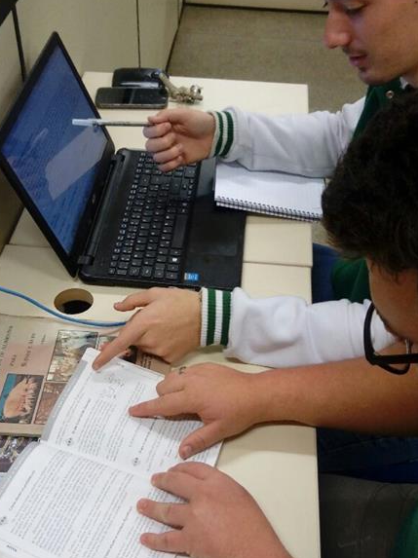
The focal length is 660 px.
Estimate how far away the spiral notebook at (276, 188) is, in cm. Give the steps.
Opposite edges: (214, 185), (320, 203)
Actual span: about 19.4 cm
Span in pixels = sqrt((320 - 214)^2 + (203 - 185)^2) = 108 px
Depth = focal length * actual span / span in pixels = 660 * 19.4 / 108 = 118.6 cm
